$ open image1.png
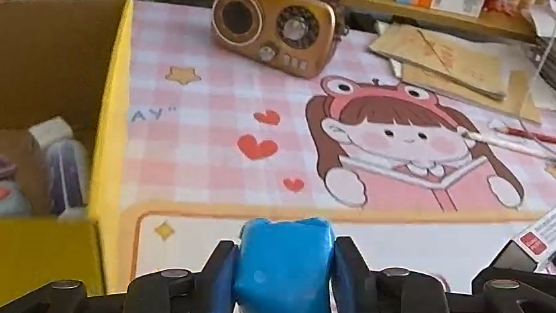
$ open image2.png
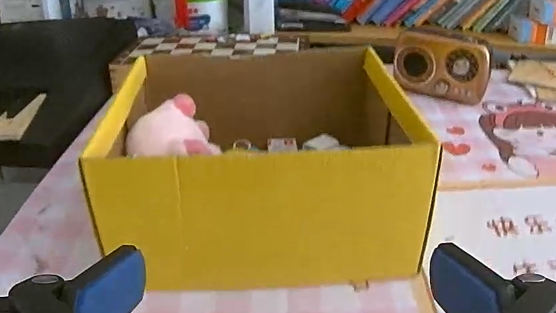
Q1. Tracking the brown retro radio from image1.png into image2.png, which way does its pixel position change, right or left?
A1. Right.

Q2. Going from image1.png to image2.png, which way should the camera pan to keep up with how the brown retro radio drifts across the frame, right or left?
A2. Right.

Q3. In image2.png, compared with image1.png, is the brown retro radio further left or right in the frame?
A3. Right.

